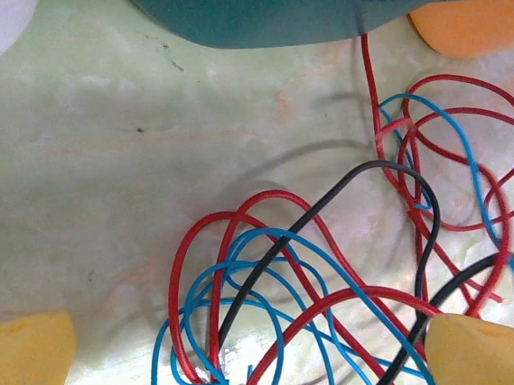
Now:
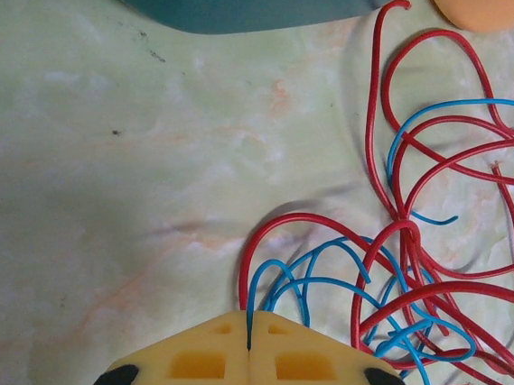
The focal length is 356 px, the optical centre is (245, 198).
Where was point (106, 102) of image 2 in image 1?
[132, 103]
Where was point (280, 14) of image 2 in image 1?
[285, 34]
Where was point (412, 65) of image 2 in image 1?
[397, 83]
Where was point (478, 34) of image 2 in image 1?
[455, 59]
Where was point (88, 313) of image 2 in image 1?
[111, 287]
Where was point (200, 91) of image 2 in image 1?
[213, 98]
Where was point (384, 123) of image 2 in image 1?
[371, 134]
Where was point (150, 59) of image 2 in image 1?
[171, 68]
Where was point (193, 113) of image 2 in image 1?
[206, 116]
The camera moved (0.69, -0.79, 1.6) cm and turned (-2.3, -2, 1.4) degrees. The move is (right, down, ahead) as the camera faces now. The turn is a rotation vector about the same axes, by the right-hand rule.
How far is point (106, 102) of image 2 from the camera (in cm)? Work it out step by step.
Match in image 1: (132, 103)
Lens distortion: small
Corrected for the turn = (132, 103) rotated by (2.3, 2, -1.4) degrees = (142, 91)
Disparity in x = 142 − 106 = 36 px
Pixels from centre = 142 − 245 = -103 px
Depth = (focal length × move right − pixels from centre × move ahead) ÷ disparity = (356 × 0.69 − (-103) × 1.6) ÷ 36 = (245.64 − (-164.8)) ÷ 36 = 410.44 ÷ 36 = 11.4 cm
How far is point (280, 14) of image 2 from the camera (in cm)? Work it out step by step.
Match in image 1: (285, 34)
Lens distortion: small
Corrected for the turn = (285, 34) rotated by (2.3, 2, -1.4) degrees = (294, 14)
Disparity in x = 294 − 280 = 14 px
Pixels from centre = 294 − 245 = 49 px
Depth = (focal length × move right − pixels from centre × move ahead) ÷ disparity = (356 × 0.69 − 49 × 1.6) ÷ 14 = (245.64 − 78.4) ÷ 14 = 167.24 ÷ 14 = 11.9 cm
